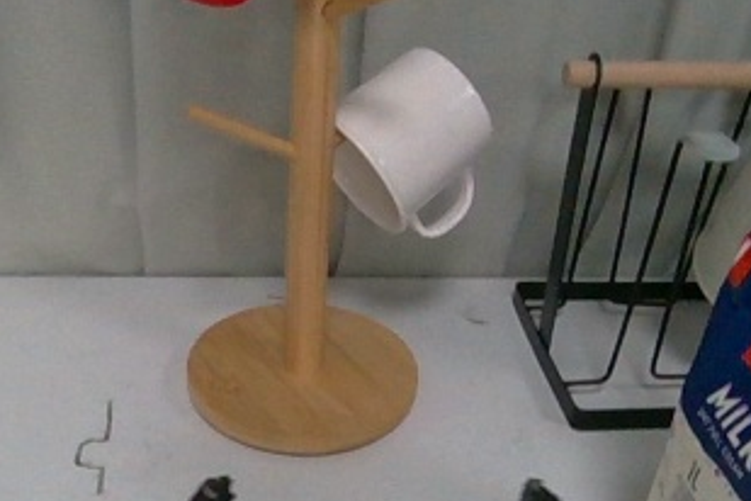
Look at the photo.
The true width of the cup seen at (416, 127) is 85 millimeters.
